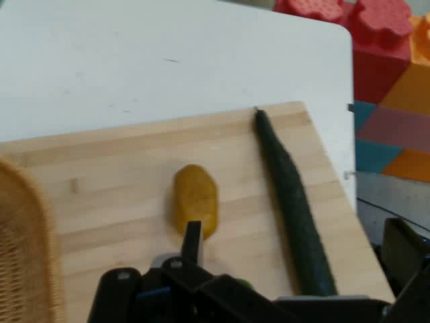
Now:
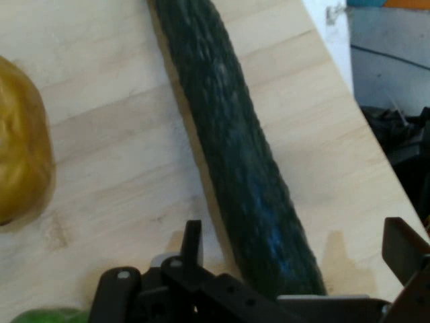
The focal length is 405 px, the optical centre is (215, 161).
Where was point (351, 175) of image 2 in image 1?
[354, 252]
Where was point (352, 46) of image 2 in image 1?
[355, 197]
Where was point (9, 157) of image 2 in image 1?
[214, 211]
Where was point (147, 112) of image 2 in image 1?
[256, 205]
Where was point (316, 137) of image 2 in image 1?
[337, 231]
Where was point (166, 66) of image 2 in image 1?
[266, 186]
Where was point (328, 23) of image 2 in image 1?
[344, 179]
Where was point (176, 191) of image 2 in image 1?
[268, 244]
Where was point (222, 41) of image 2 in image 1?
[298, 179]
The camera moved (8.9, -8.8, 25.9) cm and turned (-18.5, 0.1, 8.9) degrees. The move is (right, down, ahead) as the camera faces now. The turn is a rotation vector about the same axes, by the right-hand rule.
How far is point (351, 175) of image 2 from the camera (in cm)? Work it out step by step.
In image 1: (354, 252)
Lens distortion: small
With the camera's turn undone = (354, 252) rotated by (18.5, -0.1, -8.9) degrees = (354, 98)
Disparity in y = 98 - 175 = -77 px
Pixels from centre = 98 - 161 = -63 px
Depth = (focal length × move down - pixels from centre × move ahead) / disparity = (405 × (-8.8) - (-63) × 25.9) / (-77) = (-3564 - (-1631.7)) / (-77) = -1932.3 / (-77) = 25.1 cm
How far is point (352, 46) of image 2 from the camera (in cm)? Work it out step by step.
In image 1: (355, 197)
Lens distortion: small
With the camera's turn undone = (355, 197) rotated by (18.5, -0.1, -8.9) degrees = (352, 42)
Disparity in y = 42 - 46 = -4 px, too small to triangulate
Estimated depth ≈ 91.3 cm
